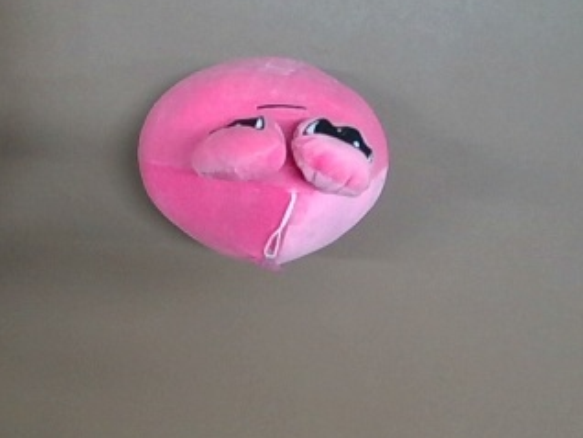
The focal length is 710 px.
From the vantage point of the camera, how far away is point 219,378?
0.67m

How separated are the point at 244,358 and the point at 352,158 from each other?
0.29 m

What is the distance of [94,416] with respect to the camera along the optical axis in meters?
0.67

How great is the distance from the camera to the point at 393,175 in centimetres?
62.6

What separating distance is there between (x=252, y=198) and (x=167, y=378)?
263mm

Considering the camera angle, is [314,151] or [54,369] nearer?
[314,151]

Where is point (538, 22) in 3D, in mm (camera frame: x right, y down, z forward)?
(204, -163, 601)

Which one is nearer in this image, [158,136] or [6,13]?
[158,136]

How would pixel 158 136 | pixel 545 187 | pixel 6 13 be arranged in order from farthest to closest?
pixel 545 187 > pixel 6 13 > pixel 158 136

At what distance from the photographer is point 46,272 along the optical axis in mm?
632

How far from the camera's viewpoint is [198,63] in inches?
23.42

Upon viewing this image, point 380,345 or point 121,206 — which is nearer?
point 121,206

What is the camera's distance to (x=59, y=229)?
0.62m

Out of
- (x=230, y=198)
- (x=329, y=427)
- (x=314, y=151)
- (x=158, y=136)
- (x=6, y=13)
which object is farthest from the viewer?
(x=329, y=427)

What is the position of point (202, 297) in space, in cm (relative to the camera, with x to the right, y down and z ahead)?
(-8.2, 7.2, 64.5)

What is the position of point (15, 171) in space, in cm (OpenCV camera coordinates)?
(-24.2, -4.2, 60.8)

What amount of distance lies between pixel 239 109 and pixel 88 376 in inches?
12.65

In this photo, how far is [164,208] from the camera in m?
0.53

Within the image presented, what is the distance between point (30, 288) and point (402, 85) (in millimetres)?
377

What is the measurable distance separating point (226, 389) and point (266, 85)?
0.31 meters

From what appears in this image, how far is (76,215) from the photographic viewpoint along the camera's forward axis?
62.1cm

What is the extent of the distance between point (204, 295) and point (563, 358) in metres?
0.34

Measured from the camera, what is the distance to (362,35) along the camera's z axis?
1.956ft
